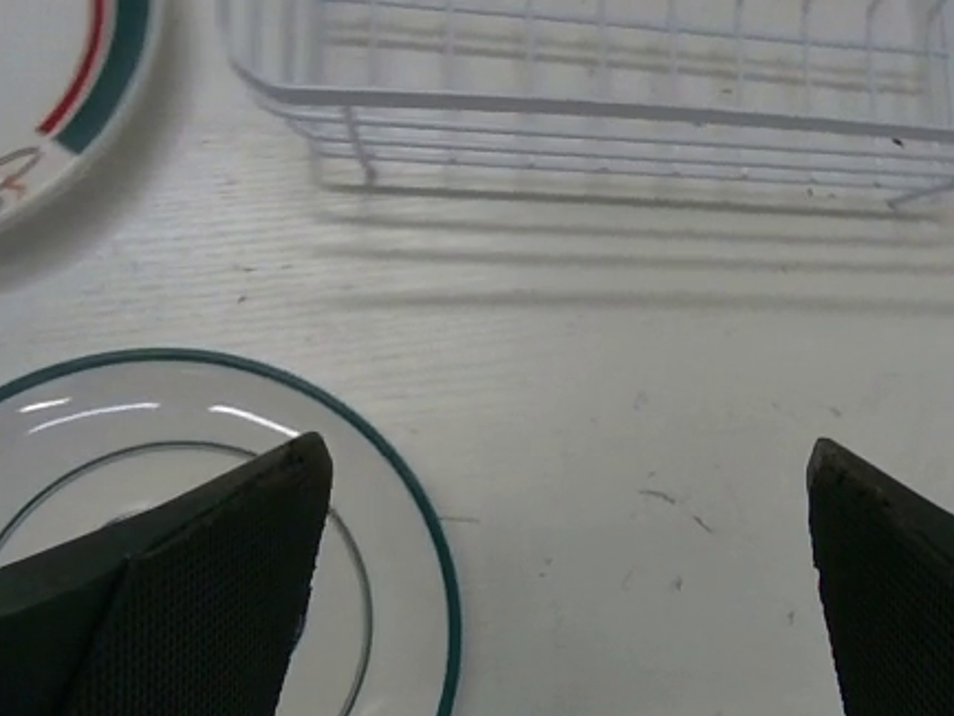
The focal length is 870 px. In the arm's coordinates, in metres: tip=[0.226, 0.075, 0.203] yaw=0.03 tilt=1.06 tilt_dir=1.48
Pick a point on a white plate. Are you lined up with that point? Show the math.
White plate: at (89, 439)
Spot straight below the gripper: (479, 481)
Error right in the image ~ -0.139 m
Error up in the image ~ 0.012 m
Image right, in the arm's axes = (cos(yaw), sin(yaw)) = (cos(0.03), sin(0.03)) = (1.000, 0.030)
Image up, in the arm's axes = (-sin(yaw), cos(yaw)) = (-0.030, 1.000)
Move = error right * image right + error up * image up = -0.139 * (1.000, 0.030) + 0.012 * (-0.030, 1.000) = (-0.139, 0.008) m
New position = tip + move = (0.226, 0.075) + (-0.139, 0.008) = (0.087, 0.083) m
Distance to move = sqrt((-0.139)**2 + 0.008**2) = 0.139 m
Lined up (within 0.02 m)? 0.139 >= 0.02, so no
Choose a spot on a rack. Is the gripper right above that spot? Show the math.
Rack: at (756, 3)
Spot straight below the gripper: (479, 481)
Error right in the image ~ 0.120 m
Error up in the image ~ 0.219 m
Image right, in the arm's axes = (cos(yaw), sin(yaw)) = (cos(0.03), sin(0.03)) = (1.000, 0.030)
Image up, in the arm's axes = (-sin(yaw), cos(yaw)) = (-0.030, 1.000)
Move = error right * image right + error up * image up = 0.120 * (1.000, 0.030) + 0.219 * (-0.030, 1.000) = (0.113, 0.223) m
New position = tip + move = (0.226, 0.075) + (0.113, 0.223) = (0.339, 0.298) m
Distance to move = sqrt(0.113**2 + 0.223**2) = 0.250 m
Lined up (within 0.02 m)? 0.250 >= 0.02, so no
